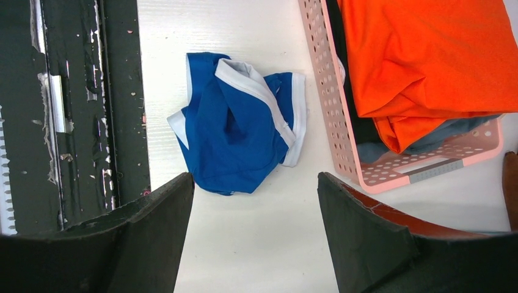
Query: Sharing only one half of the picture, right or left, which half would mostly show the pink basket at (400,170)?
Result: right
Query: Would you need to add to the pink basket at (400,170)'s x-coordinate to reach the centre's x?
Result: no
